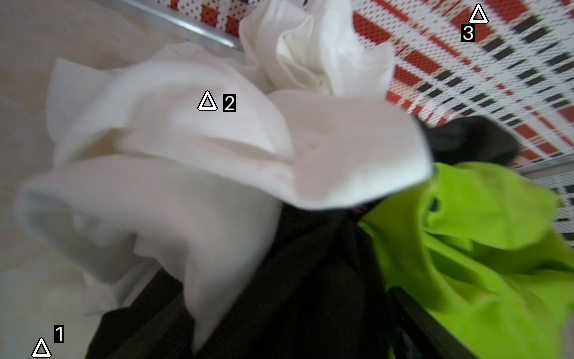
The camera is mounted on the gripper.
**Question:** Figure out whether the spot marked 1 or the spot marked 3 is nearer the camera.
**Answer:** the spot marked 1

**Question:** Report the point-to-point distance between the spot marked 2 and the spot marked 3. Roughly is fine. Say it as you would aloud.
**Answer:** three hundred seventy-two millimetres

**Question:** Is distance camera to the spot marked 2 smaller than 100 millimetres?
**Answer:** yes

